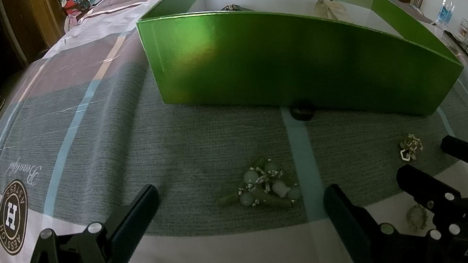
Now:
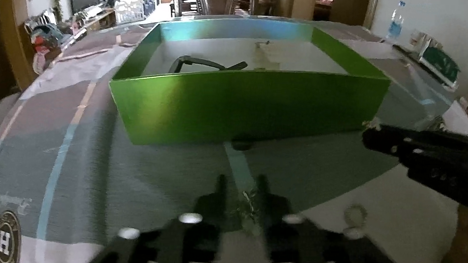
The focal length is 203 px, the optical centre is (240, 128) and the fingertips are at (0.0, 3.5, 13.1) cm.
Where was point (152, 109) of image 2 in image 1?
[190, 57]
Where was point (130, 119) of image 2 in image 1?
[163, 70]
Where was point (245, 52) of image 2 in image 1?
[299, 9]
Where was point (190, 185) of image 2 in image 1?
[233, 160]
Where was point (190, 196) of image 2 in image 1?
[233, 174]
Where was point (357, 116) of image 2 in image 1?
[423, 100]
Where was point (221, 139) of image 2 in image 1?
[277, 103]
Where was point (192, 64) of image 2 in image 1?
[242, 11]
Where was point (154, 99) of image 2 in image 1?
[193, 44]
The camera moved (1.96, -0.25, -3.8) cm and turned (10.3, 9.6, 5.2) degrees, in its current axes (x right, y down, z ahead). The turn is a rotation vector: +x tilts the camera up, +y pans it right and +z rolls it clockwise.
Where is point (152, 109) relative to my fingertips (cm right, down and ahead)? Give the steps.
In image 1: (190, 57)
Lens distortion: small
Corrected for the turn = (190, 57) rotated by (-10.3, -9.6, -5.2) degrees = (150, 99)
Shift in y = 99 − 109 = -10 px
Pixels from centre = 99 − 128 = -29 px
Depth = (focal length × move down − pixels from centre × move ahead) ÷ shift = (203 × (-0.25) − (-29) × (-3.8)) ÷ (-10) = (-50.75 − 110.2) ÷ (-10) = -160.95 ÷ (-10) = 16.1 cm
Right of the camera ≈ -7.4 cm
Down from the camera ≈ -1.6 cm
From the fingertips = (right, down, depth) − fingertips = (-7.4, -1.6, 16.1) − (0.0, 3.5, 13.1) = (-7.4, -5.1, 3.0) cm
Between the fingers? no
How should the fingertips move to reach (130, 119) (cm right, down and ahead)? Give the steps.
In image 1: (163, 70)
Lens distortion: too large to triangulate
Depth by eye ≈ 15.7 cm
Right of the camera ≈ -9.5 cm
Down from the camera ≈ -0.8 cm
From the fingertips = (right, down, depth) − fingertips = (-9.5, -0.8, 15.7) − (0.0, 3.5, 13.1) = (-9.5, -4.3, 2.6) cm
Between the fingers? no
